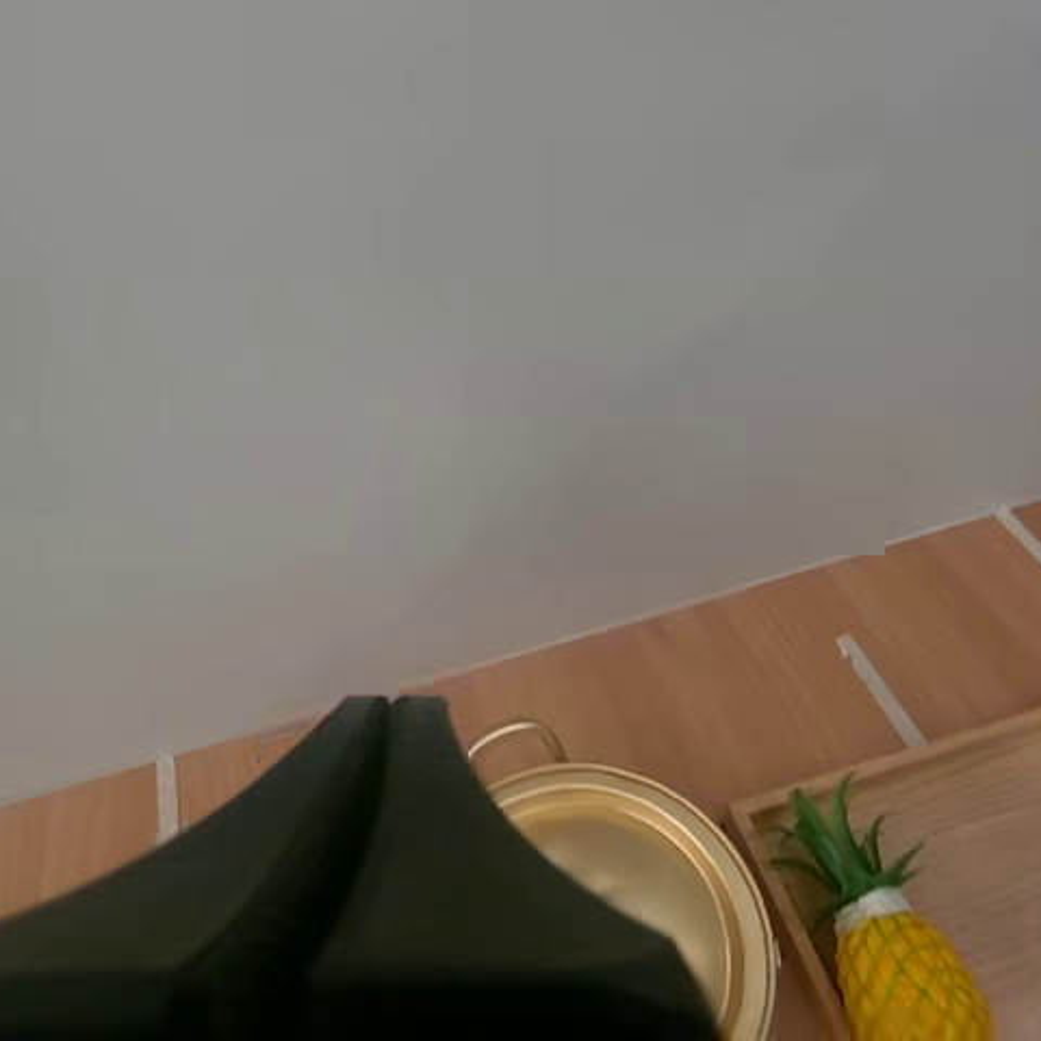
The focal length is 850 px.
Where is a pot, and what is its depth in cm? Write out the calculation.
Location: (643, 868)
Edges: (553, 763), (778, 988)
Span in pixels = √((778 − 553)² + (988 − 763)²) = 318 px
Real span ≈ 14.3 cm
Depth = focal length × real span ÷ span in pixels = 850 × 14.3 ÷ 318 = 38.2 cm
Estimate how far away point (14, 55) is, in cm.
25.0
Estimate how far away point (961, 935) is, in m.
0.425
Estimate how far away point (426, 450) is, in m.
0.415
